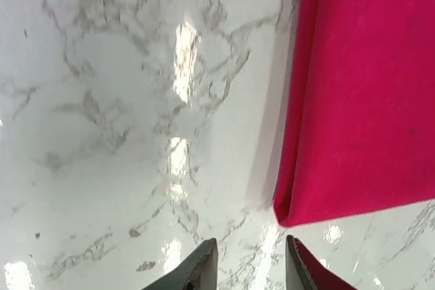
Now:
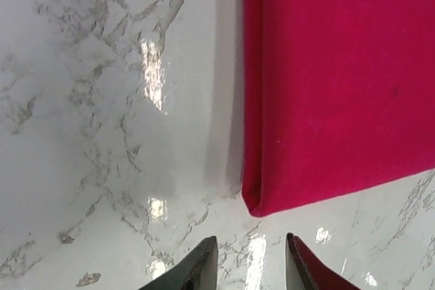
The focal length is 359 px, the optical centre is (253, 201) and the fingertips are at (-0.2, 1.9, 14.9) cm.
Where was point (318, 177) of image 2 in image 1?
[338, 199]
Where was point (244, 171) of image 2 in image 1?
[277, 190]
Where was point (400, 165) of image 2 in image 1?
[411, 192]
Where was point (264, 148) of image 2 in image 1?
[296, 175]
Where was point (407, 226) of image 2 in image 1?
[414, 241]
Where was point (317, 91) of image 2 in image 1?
[345, 132]
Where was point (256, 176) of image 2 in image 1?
[286, 194]
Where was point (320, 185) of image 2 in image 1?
[340, 205]
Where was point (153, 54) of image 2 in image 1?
[219, 98]
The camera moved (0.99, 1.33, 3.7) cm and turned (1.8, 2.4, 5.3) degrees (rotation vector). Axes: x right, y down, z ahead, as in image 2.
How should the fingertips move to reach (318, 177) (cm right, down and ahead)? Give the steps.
In image 1: (338, 199)
Lens distortion: small
With the camera's turn undone = (338, 199) rotated by (-1.8, -2.4, -5.3) degrees = (322, 203)
Shift in y = 203 - 177 = 26 px
Pixels from centre = 203 - 201 = 2 px
Depth = (focal length * move down - pixels from centre * move ahead) / shift = (359 * 1.33 - 2 * 3.7) / 26 = (477.47 - 7.4) / 26 = 470.07 / 26 = 18.1 cm
Right of the camera = (x - centre x) * depth / focal length = (318 - 253) * 18.1 / 359 = 3.3 cm
Down from the camera = (y - centre y) * depth / focal length = (177 - 201) * 18.1 / 359 = -1.2 cm
From the fingertips = (right, down, depth) - fingertips = (3.3, -1.2, 18.1) - (-0.2, 1.9, 14.9) = (3.5, -3.1, 3.2) cm
Between the fingers? no
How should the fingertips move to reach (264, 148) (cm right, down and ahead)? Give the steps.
In image 1: (296, 175)
Lens distortion: small
With the camera's turn undone = (296, 175) rotated by (-1.8, -2.4, -5.3) degrees = (279, 183)
Shift in y = 183 - 148 = 35 px
Pixels from centre = 183 - 201 = -18 px
Depth = (focal length * move down - pixels from centre * move ahead) / shift = (359 * 1.33 - (-18) * 3.7) / 35 = (477.47 - (-66.6)) / 35 = 544.07 / 35 = 15.5 cm
Right of the camera = (x - centre x) * depth / focal length = (264 - 253) * 15.5 / 359 = 0.5 cm
Down from the camera = (y - centre y) * depth / focal length = (148 - 201) * 15.5 / 359 = -2.3 cm
From the fingertips = (right, down, depth) - fingertips = (0.5, -2.3, 15.5) - (-0.2, 1.9, 14.9) = (0.7, -4.2, 0.6) cm
Between the fingers? no
